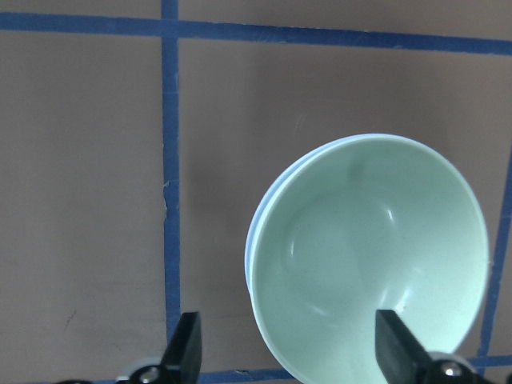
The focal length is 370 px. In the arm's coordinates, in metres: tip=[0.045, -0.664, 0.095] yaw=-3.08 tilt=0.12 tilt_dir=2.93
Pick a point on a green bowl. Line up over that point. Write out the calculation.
Green bowl: at (372, 226)
Spot straight below the gripper: (265, 270)
Gap right in the picture ≈ 0.074 m
Gap up in the picture ≈ 0.021 m
Picture right, in the arm's axes = (cos(yaw), sin(yaw)) = (cos(-3.08), sin(-3.08)) = (-0.998, -0.062)
Picture up, in the arm's axes = (-sin(yaw), cos(yaw)) = (0.062, -0.998)
Move = gap right · picture right + gap up · picture up = 0.074 · (-0.998, -0.062) + 0.021 · (0.062, -0.998) = (-0.073, -0.026) m
Goal = tip + move = (0.045, -0.664) + (-0.073, -0.026) = (-0.028, -0.690) m
Length of the move = √((-0.073)² + (-0.026)²) = 0.077 m
Lined up before the move (within 0.02 m)? 0.077 ≥ 0.02, so no
